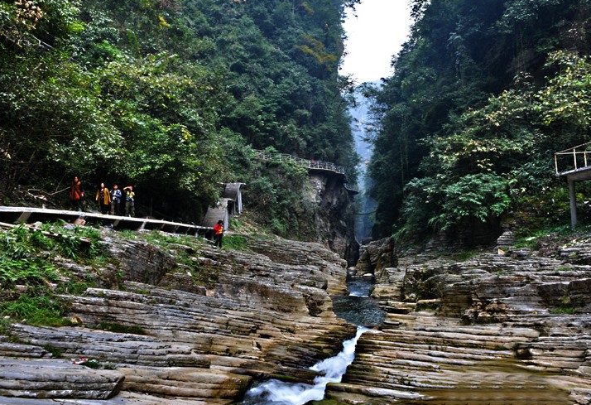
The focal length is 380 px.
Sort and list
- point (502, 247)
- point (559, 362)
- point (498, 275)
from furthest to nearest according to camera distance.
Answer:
point (502, 247)
point (498, 275)
point (559, 362)

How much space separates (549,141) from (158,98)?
69.8 feet

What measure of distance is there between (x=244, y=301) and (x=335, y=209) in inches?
1277

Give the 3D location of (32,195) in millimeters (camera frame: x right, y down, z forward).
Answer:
(-8484, -214, 12207)

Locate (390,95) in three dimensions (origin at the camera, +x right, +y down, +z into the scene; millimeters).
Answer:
(10187, -11466, 40221)

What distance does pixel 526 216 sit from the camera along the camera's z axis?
19940mm

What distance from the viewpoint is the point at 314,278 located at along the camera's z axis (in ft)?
52.0

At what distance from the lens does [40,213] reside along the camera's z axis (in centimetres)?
967

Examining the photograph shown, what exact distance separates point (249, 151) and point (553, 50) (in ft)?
74.8

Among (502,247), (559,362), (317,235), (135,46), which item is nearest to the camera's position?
(559,362)

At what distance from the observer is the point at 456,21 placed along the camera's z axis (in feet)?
104

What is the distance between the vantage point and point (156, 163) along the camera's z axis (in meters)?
16.3

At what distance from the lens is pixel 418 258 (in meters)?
24.1

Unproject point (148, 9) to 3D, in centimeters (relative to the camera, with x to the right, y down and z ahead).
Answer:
(-1022, -1343, 2617)

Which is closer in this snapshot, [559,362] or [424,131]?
[559,362]

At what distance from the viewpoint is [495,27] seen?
27767 mm

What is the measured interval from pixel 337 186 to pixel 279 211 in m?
13.0

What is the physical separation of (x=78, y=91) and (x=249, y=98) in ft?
79.0

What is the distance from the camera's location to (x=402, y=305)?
15.3 m

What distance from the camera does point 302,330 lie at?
10530 mm

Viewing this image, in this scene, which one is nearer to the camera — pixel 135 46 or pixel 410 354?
pixel 410 354

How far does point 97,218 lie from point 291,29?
37.6 metres
